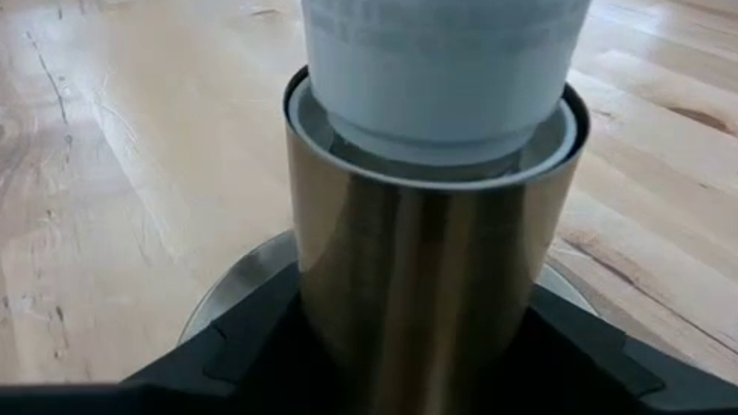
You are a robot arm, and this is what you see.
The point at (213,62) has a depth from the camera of 259 mm.
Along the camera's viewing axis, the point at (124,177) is 182 mm out.
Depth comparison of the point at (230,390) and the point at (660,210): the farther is the point at (660,210).
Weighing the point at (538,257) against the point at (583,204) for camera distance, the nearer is the point at (538,257).
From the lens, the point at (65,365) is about 121 mm away.
